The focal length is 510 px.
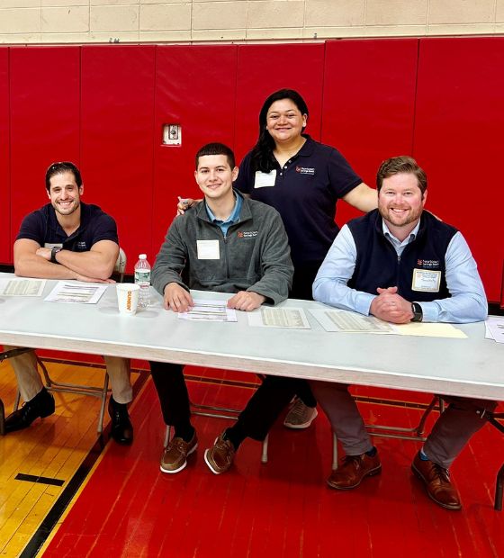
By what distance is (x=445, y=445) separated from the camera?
6.29 feet

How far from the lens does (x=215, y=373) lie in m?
3.01

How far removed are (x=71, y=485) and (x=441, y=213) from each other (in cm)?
361

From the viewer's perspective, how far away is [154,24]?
4.77m

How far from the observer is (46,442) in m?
2.23

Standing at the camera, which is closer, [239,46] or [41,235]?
[41,235]

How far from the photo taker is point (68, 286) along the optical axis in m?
2.15

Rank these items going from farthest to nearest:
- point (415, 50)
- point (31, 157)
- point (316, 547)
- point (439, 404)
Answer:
point (31, 157)
point (415, 50)
point (439, 404)
point (316, 547)

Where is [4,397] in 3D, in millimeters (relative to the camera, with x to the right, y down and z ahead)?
(-1278, 610, 2613)

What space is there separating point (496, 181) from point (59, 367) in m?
3.63

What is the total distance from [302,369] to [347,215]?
3366mm

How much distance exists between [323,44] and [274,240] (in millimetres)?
2810

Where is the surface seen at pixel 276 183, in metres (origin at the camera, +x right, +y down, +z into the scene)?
(0.12, -0.45, 2.40)

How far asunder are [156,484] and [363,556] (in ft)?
2.63

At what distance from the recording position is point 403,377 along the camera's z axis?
4.29 ft

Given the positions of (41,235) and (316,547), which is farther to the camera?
(41,235)

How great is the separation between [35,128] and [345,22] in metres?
3.04

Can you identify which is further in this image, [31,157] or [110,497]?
[31,157]

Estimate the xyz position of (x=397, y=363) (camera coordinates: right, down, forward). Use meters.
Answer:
(0.40, 0.23, 1.39)

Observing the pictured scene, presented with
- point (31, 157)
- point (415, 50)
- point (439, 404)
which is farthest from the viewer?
point (31, 157)

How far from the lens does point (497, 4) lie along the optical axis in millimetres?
4219

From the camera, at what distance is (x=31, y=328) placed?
1578mm

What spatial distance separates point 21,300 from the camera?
1.90m
